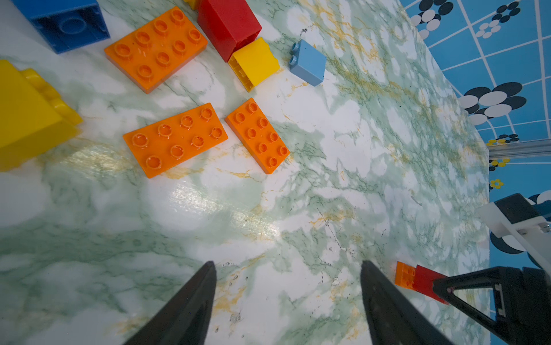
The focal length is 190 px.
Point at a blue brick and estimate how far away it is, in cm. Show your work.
Location: (307, 62)
Opposite edges: (292, 53), (324, 72)
Size in pixels = sqrt((324 - 292)^2 + (72 - 53)^2) = 37 px
Real size: about 4.3 cm
Distance from the camera = focal length * real size / size in pixels = 190 * 4.3 / 37 = 22.1 cm
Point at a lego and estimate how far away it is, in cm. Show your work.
Location: (153, 52)
Opposite edges: (124, 73), (189, 21)
Size in pixels = sqrt((189 - 124)^2 + (73 - 21)^2) = 83 px
Real size: about 6.5 cm
Distance from the camera = focal length * real size / size in pixels = 190 * 6.5 / 83 = 14.9 cm
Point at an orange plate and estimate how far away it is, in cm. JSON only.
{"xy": [163, 144], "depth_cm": 14.2}
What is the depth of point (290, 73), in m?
0.223
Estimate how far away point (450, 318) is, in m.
0.397
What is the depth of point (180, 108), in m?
0.159
